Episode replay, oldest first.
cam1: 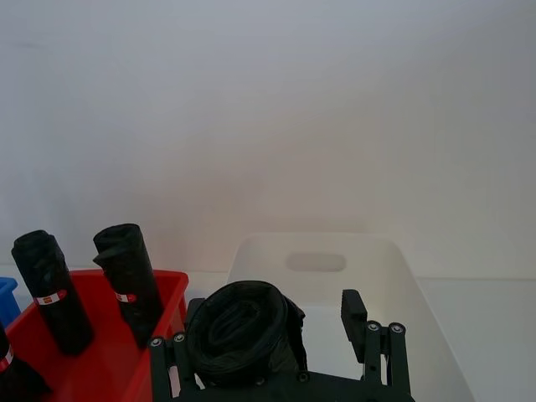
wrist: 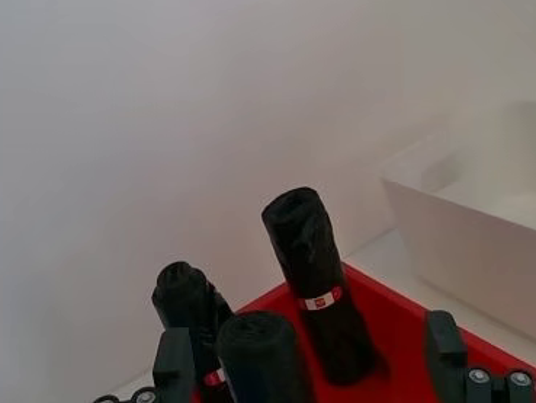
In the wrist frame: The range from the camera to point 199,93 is 0.512 m.
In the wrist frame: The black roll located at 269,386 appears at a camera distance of 0.282 m.
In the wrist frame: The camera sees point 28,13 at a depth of 0.433 m.
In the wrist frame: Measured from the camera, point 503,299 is 0.446 m away.
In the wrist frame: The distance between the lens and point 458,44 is 0.637 m.
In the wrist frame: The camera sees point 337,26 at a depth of 0.559 m.
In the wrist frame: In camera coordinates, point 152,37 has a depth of 0.480 m.
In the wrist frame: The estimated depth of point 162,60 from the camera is 0.489 m.
